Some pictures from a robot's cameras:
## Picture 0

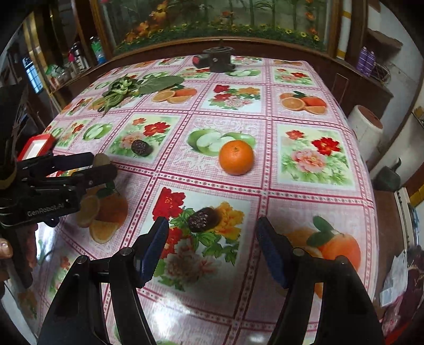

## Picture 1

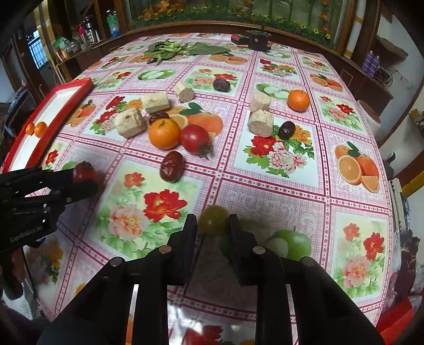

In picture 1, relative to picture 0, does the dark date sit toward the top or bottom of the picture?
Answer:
Top
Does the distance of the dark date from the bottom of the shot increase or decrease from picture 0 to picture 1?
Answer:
Increase
